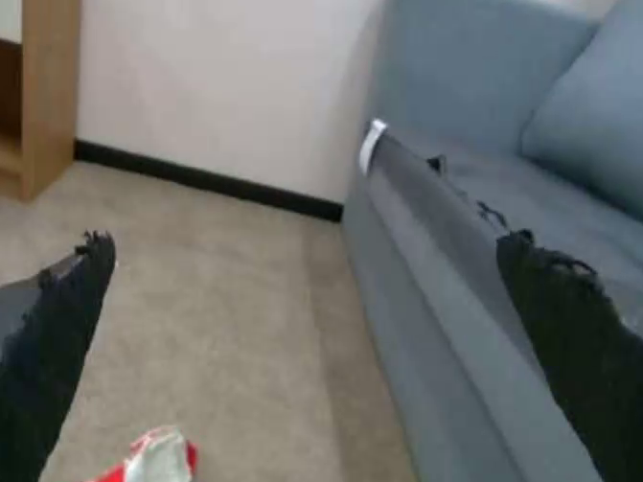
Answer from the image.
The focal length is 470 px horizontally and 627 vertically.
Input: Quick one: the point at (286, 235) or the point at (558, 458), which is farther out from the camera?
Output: The point at (286, 235) is more distant.
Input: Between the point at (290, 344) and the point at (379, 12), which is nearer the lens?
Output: The point at (290, 344) sits closer.
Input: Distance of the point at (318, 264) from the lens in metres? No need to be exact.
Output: It's 1.2 m away.
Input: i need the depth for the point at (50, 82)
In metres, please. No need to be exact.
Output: That's 1.1 m.
